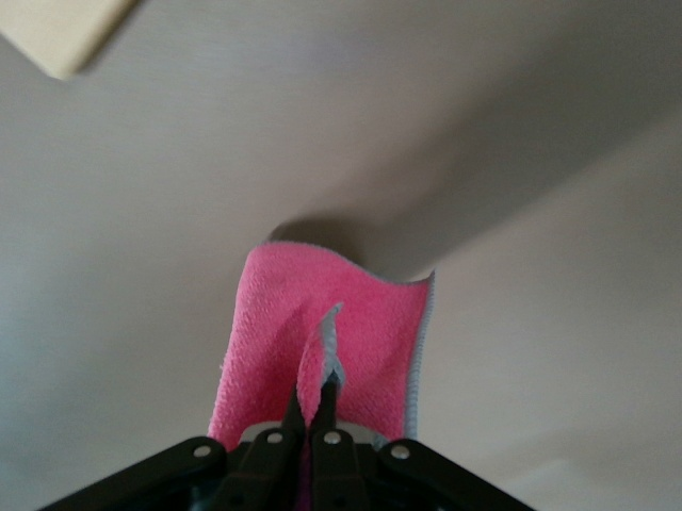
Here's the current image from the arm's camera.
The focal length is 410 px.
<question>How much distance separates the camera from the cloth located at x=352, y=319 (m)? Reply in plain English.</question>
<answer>Seen from the camera, the cloth located at x=352, y=319 lies at a depth of 0.219 metres.</answer>
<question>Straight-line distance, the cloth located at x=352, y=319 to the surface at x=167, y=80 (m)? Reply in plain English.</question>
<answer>The real-world distance between the cloth located at x=352, y=319 and the surface at x=167, y=80 is approximately 0.174 metres.</answer>
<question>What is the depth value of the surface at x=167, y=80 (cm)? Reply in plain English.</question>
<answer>Seen from the camera, the surface at x=167, y=80 lies at a depth of 23.7 centimetres.</answer>
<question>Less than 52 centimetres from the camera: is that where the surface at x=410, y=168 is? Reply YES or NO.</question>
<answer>YES</answer>
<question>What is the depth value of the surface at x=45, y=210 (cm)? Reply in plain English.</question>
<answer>Along the camera's viewing axis, the surface at x=45, y=210 is 28.1 centimetres out.</answer>
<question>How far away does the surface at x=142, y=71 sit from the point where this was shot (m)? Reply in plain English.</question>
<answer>In this image, the depth of the surface at x=142, y=71 is roughly 0.235 metres.</answer>
